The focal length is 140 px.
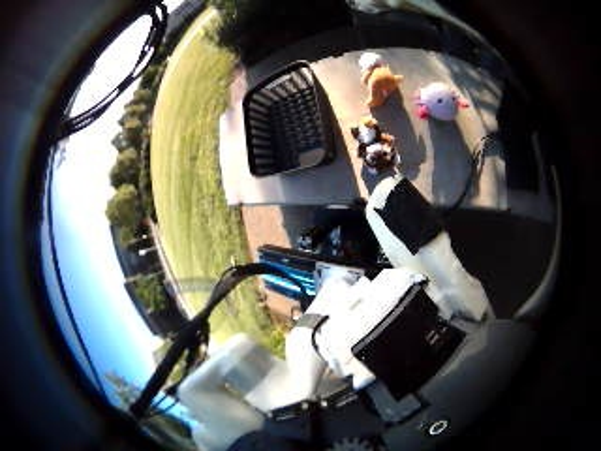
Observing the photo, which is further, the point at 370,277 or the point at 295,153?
the point at 295,153

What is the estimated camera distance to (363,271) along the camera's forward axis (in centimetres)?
31.4

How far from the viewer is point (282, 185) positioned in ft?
1.992

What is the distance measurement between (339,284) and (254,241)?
1509 millimetres

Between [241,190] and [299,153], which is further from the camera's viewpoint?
[241,190]

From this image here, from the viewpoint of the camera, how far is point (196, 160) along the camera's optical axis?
82.44 inches

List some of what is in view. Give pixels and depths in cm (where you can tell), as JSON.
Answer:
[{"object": "dark toy", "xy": [376, 147], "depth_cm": 32.2}, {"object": "basket", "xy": [286, 117], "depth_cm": 49.7}, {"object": "lawn", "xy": [188, 170]}]

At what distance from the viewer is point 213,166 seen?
180.5cm

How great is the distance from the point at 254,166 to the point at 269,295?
1856 millimetres

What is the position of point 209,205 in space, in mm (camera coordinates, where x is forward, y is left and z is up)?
(2124, 1484, 269)

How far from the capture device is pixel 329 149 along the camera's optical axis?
367 mm

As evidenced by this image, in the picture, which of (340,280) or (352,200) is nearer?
(340,280)

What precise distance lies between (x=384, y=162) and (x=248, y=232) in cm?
163.3

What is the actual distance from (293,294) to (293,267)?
12.4 cm

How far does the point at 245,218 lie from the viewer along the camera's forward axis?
66.17 inches

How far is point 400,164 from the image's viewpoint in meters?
0.359

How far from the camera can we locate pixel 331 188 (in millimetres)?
503

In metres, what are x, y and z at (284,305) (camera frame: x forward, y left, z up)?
(1.731, 0.189, -1.114)
